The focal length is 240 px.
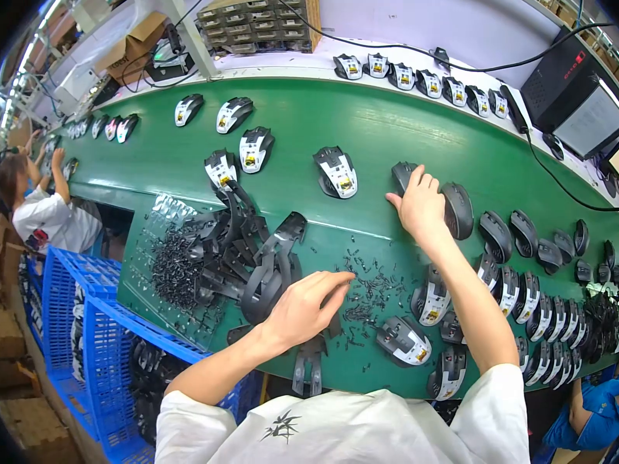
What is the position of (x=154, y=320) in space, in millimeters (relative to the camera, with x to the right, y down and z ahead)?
(-362, 199, 436)

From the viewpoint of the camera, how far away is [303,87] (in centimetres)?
52.8

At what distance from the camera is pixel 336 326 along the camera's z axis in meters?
0.39

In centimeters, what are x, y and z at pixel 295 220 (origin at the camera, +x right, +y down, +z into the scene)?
(-2.4, -2.1, 42.6)

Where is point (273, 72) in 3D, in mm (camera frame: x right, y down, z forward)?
(-108, -458, 565)

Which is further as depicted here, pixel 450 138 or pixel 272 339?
pixel 450 138

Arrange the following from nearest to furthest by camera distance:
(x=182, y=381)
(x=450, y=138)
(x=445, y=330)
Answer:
(x=182, y=381)
(x=445, y=330)
(x=450, y=138)

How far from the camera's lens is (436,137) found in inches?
18.52

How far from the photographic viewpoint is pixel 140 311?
445 mm

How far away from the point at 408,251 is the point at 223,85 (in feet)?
2.19

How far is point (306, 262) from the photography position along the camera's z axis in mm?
426

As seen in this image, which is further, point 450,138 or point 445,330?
point 450,138

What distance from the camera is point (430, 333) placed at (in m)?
0.37

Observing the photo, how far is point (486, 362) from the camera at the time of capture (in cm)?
22.9

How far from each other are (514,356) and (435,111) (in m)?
0.58

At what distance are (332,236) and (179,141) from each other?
503 millimetres

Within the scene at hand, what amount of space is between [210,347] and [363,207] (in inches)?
16.27

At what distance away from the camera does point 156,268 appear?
44.0 cm

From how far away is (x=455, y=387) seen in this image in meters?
0.31

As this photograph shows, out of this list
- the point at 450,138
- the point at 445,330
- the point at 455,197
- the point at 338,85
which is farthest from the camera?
the point at 338,85

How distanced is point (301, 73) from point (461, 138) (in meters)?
0.45

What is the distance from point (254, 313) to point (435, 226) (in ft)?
1.07

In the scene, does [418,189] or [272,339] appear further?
[418,189]
